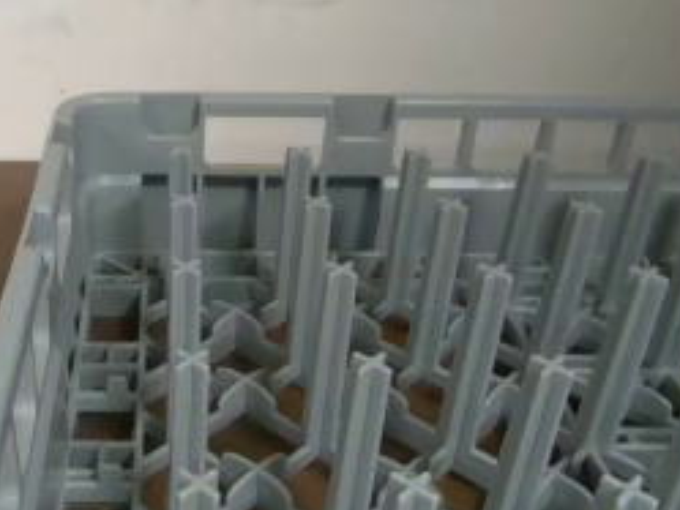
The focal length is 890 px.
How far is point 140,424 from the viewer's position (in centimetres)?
34.6

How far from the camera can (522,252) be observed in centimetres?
48.3

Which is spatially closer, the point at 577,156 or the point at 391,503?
the point at 391,503

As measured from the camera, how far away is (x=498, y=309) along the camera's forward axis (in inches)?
13.14

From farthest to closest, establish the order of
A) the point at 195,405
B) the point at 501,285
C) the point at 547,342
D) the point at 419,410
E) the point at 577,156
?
the point at 577,156 > the point at 547,342 > the point at 419,410 > the point at 501,285 > the point at 195,405

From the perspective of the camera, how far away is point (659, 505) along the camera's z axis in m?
0.323

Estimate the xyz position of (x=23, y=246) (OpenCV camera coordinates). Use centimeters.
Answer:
(-10.6, -0.3, 28.6)

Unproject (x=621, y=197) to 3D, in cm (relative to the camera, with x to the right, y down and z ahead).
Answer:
(13.8, -2.9, 49.1)

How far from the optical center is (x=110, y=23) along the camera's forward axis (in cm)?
56.7

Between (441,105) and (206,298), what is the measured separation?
0.154 m

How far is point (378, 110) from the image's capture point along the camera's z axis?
464 mm

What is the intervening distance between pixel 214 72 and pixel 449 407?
32.5cm

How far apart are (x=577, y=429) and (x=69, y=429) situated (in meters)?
0.200

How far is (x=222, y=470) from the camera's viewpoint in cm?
33.0

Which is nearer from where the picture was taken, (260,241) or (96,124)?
(96,124)

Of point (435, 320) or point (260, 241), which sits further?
point (260, 241)

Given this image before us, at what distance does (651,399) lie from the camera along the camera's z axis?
0.406 meters

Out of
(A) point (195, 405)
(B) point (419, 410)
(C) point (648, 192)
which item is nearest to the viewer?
(A) point (195, 405)

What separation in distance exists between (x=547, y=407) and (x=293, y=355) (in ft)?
0.451

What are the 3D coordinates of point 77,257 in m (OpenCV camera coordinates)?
(-0.119, 0.001, 0.390)

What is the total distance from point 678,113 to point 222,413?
27.8 cm

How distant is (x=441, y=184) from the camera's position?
19.24 inches

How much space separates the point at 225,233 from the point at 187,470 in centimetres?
21.5
